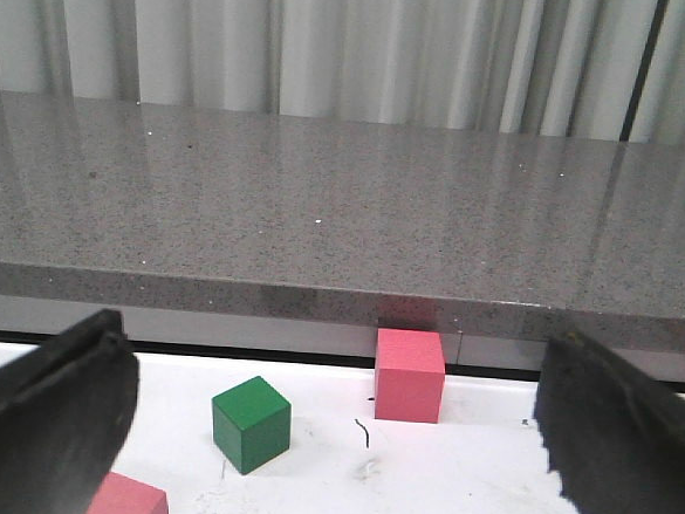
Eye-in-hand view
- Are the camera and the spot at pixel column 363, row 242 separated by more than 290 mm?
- yes
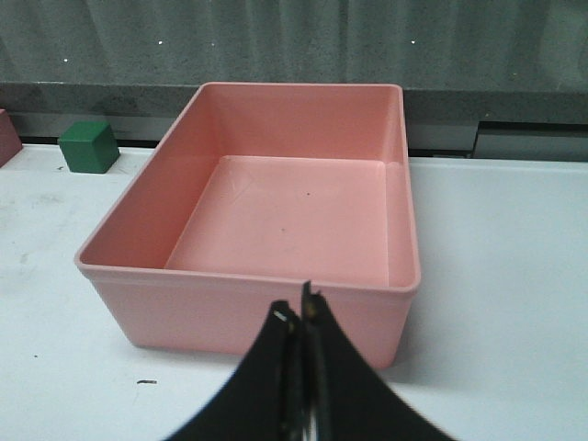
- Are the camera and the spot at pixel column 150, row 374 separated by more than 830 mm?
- no
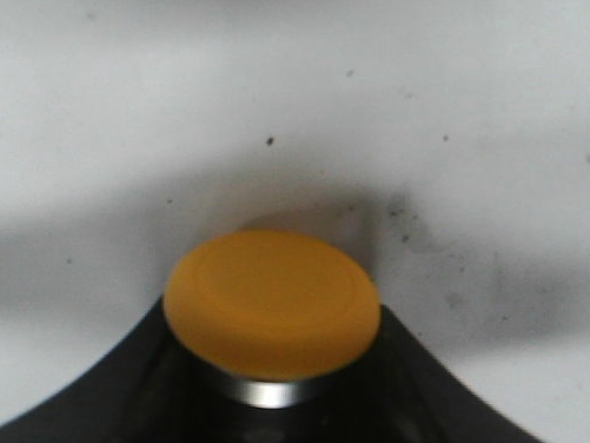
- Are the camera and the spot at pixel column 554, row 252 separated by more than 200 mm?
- no
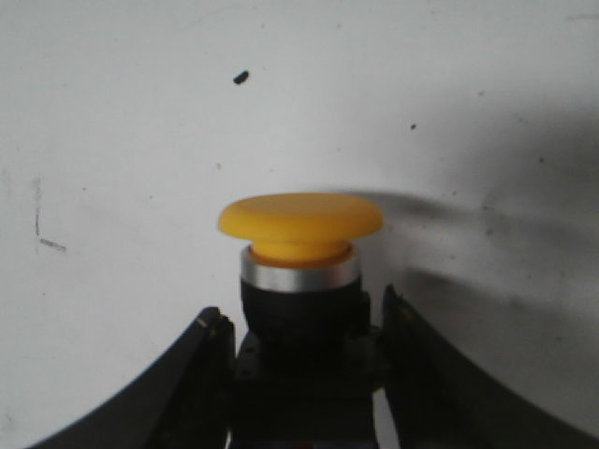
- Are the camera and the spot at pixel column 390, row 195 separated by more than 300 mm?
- no
